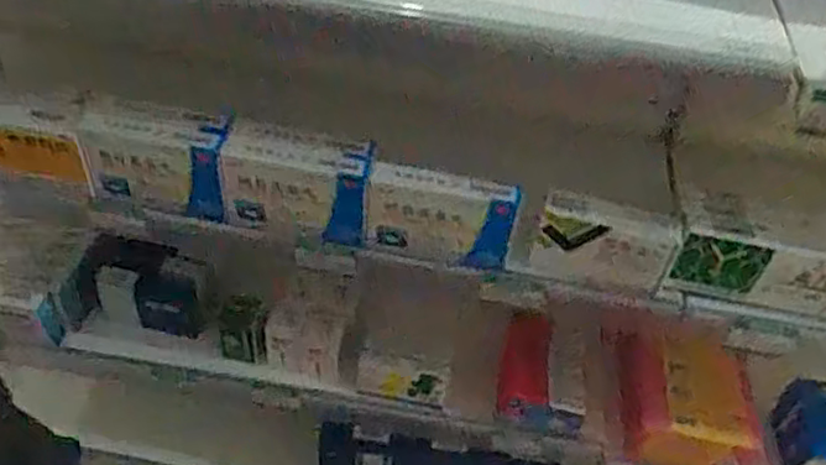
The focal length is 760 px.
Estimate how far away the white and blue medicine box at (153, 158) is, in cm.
71.2
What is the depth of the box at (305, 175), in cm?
69.8
